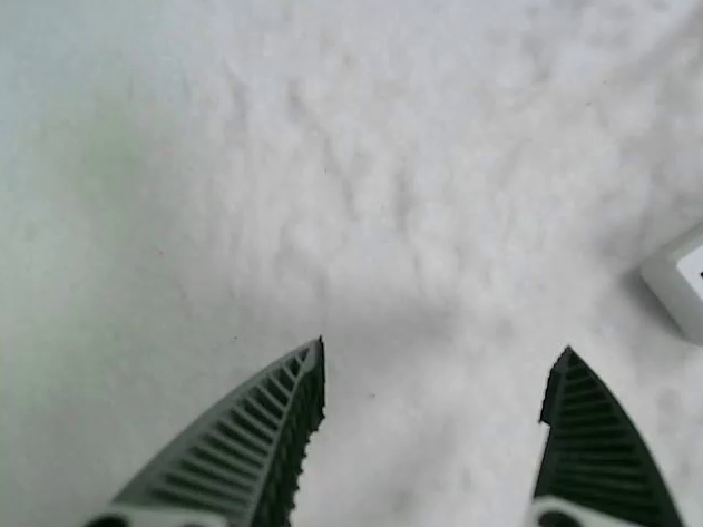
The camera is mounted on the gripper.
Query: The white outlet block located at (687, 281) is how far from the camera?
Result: 13.2 cm
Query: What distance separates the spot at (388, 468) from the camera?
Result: 14.6 cm
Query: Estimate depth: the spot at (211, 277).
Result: 15.6 cm
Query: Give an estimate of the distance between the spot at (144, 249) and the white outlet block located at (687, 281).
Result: 15.5 cm
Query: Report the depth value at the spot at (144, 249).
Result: 16.0 cm
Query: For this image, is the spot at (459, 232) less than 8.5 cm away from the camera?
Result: no
